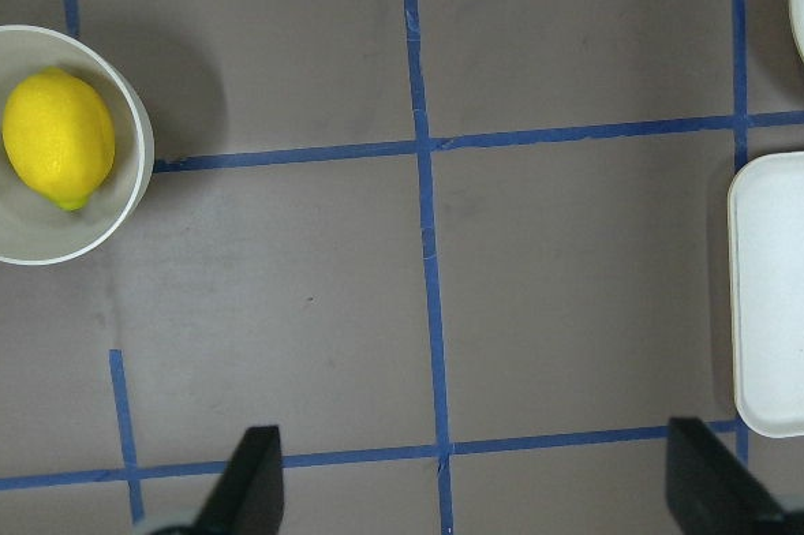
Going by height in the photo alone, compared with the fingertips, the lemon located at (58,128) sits higher.
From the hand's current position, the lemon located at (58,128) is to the left.
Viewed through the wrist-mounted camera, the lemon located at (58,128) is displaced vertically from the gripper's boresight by 3in up.
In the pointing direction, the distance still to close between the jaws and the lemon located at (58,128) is 10in.
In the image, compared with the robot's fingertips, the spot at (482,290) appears higher.
